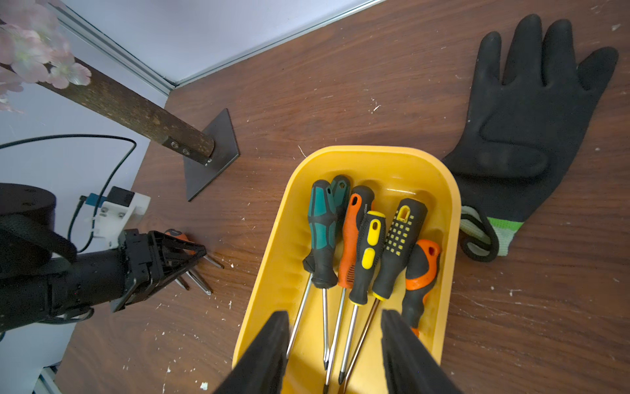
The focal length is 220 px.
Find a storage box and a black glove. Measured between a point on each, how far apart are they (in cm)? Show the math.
Storage box: pixel (391, 170), depth ≈ 22.0 cm
Black glove: pixel (528, 136), depth ≈ 19.8 cm
Gap across the image ≈ 11.9 cm
Depth gap = 22.0 - 19.8 = 2.2 cm
Straight-line distance = √(gap across the image² + depth gap²) = √(11.9² + 2.2²) = 12.1 cm
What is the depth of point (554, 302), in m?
0.169
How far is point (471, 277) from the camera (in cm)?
19.7
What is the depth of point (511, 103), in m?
0.209
